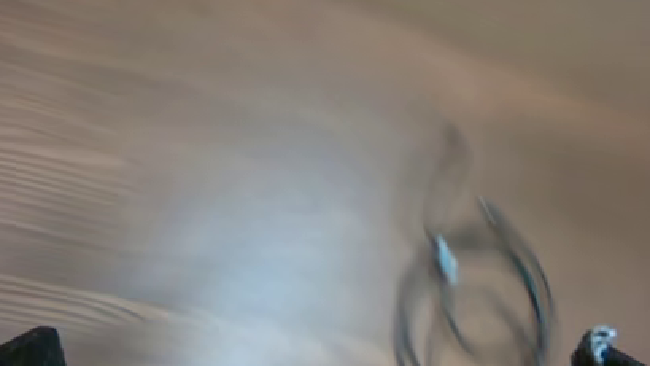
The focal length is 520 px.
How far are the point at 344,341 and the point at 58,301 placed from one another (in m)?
0.26

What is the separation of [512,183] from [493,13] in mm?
205

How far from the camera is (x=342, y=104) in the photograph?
54.9 cm

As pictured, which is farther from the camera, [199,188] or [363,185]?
[363,185]

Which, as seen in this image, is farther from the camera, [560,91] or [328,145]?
[560,91]

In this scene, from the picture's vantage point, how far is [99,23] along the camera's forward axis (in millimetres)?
485

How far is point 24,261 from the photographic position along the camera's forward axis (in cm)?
42.5

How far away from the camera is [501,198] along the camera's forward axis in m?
0.59

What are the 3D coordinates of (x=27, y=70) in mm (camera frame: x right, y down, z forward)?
(-265, -100, 456)

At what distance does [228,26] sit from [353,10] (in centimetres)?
14.5

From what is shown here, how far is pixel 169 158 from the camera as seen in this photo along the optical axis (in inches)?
18.88

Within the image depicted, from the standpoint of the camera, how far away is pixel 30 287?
16.62 inches

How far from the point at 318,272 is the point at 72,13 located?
33.8 centimetres

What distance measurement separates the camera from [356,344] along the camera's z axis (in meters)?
0.50

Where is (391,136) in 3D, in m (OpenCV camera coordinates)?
(0.072, -0.051, 0.560)

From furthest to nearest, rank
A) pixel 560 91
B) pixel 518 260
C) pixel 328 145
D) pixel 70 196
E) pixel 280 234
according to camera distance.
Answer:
pixel 560 91
pixel 518 260
pixel 328 145
pixel 280 234
pixel 70 196

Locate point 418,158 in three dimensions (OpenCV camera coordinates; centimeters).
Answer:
(10.2, -2.7, 56.6)

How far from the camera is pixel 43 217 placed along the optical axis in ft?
1.43

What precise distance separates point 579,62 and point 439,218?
1.014ft

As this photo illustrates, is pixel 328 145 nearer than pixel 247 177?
No

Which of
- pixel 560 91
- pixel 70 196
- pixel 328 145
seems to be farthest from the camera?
pixel 560 91

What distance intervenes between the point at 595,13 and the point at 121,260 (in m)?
0.58

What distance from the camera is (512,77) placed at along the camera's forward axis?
0.63 meters
